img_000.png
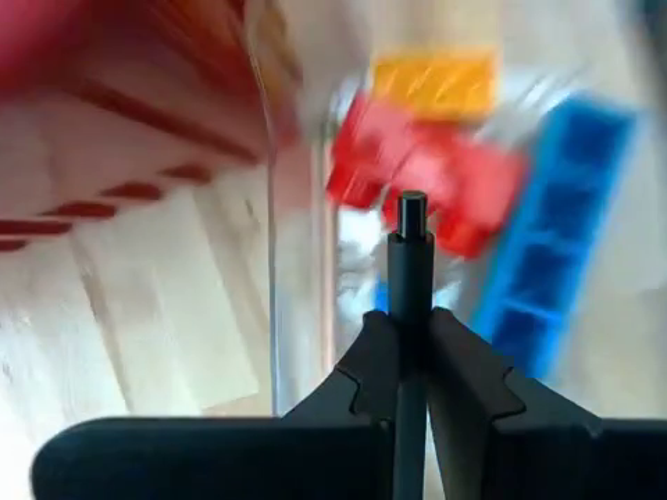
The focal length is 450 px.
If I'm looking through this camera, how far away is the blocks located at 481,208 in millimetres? 230mm
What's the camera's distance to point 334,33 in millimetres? 266mm
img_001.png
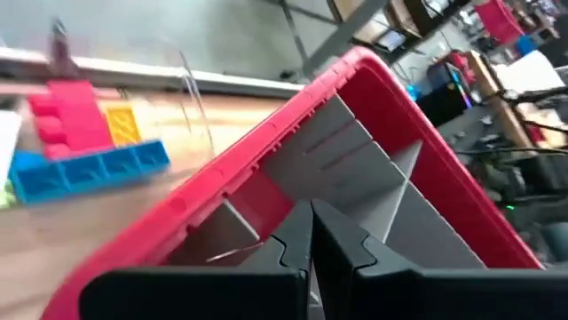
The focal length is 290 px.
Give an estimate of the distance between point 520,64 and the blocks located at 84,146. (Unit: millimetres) 2569mm
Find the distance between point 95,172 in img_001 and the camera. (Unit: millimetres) 268mm
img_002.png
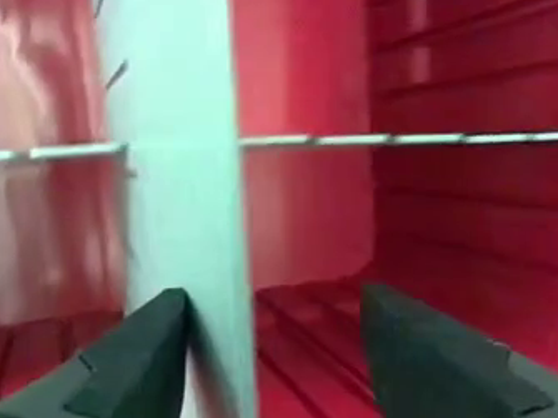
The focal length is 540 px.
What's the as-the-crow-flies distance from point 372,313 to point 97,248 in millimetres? 286mm
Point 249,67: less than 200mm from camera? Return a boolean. false
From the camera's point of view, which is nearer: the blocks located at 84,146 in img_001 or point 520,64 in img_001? the blocks located at 84,146 in img_001
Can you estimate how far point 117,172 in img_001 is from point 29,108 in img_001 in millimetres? 128mm
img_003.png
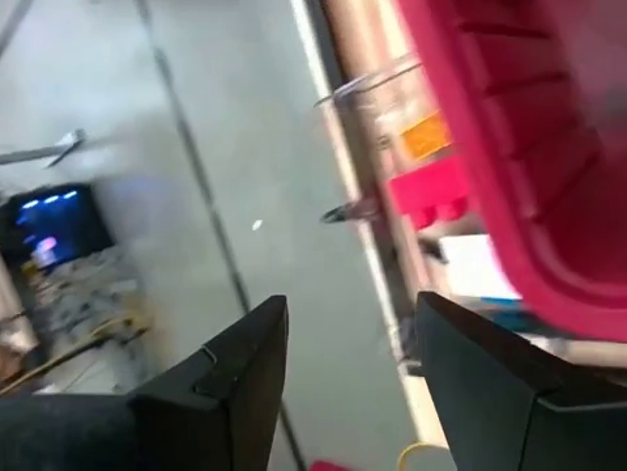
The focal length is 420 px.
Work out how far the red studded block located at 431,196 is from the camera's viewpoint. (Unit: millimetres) 402mm
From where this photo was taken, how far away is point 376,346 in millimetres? 1705mm
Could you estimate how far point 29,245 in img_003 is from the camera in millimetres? 2360mm
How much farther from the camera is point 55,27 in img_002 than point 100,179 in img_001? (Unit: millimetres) 48mm
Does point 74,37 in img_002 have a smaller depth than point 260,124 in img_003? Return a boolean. true
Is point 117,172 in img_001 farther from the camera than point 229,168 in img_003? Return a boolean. false
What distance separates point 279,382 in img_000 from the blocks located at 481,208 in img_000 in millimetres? 159mm
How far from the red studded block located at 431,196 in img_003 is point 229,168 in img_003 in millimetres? 1592mm
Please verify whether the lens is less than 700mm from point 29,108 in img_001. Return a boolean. true
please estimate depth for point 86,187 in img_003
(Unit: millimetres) 2698mm
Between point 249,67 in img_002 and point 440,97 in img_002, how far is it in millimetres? 122mm
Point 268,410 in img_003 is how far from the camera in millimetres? 80mm
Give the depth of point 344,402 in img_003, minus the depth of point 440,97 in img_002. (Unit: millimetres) 1613mm
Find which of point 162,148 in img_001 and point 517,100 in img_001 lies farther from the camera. point 517,100 in img_001
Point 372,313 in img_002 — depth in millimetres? 98mm
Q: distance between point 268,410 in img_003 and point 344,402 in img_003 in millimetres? 2010mm
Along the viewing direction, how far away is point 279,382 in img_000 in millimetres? 281mm
